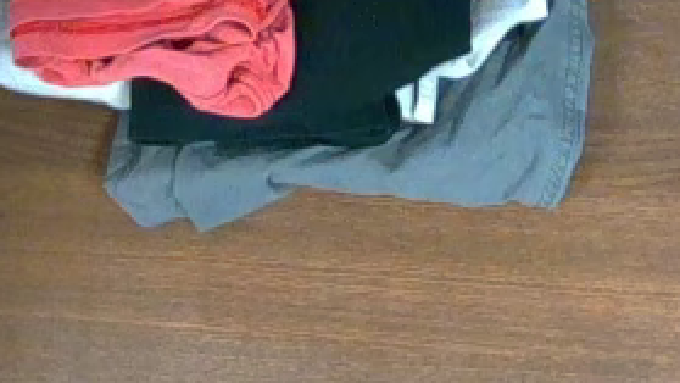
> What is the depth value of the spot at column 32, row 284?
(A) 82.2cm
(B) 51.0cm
(B)
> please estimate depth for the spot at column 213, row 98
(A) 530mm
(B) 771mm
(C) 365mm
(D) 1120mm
(C)
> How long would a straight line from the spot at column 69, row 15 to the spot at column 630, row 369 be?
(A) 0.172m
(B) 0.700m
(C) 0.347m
(C)
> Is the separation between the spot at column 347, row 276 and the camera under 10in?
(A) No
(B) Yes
(A)
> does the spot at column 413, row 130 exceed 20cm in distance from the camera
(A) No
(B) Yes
(B)
